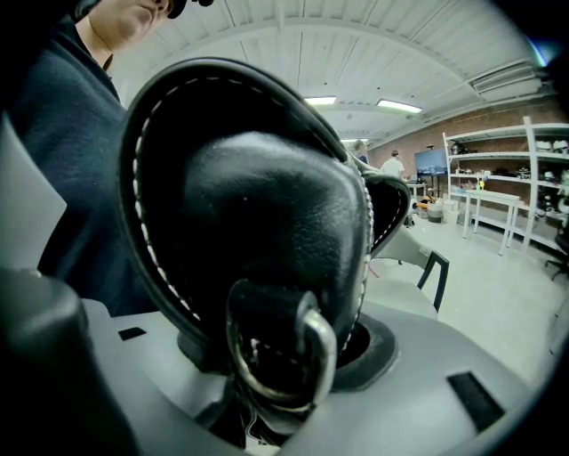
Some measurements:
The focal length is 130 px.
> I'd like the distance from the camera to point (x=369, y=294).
Around 63.4 centimetres
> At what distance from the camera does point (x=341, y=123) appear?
Around 344.5 centimetres
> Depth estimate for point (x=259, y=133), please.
Around 6.8 centimetres
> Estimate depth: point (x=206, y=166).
Around 6.6 centimetres
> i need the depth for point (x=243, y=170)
Around 6.9 centimetres
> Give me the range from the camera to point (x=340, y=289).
Around 7.5 centimetres
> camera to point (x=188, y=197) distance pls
Around 6.8 centimetres
